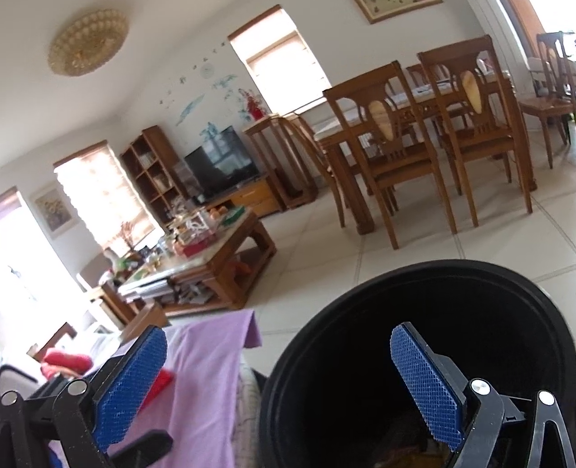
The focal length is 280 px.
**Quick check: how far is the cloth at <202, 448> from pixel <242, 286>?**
~1.87 m

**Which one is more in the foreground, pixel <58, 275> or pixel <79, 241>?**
pixel <58, 275>

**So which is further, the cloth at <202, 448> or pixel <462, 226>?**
pixel <462, 226>

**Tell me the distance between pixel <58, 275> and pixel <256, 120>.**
~3.20 m

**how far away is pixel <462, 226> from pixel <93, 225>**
~4.27 m

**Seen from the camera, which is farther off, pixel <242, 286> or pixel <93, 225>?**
pixel <93, 225>

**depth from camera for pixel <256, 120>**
~3.18 m

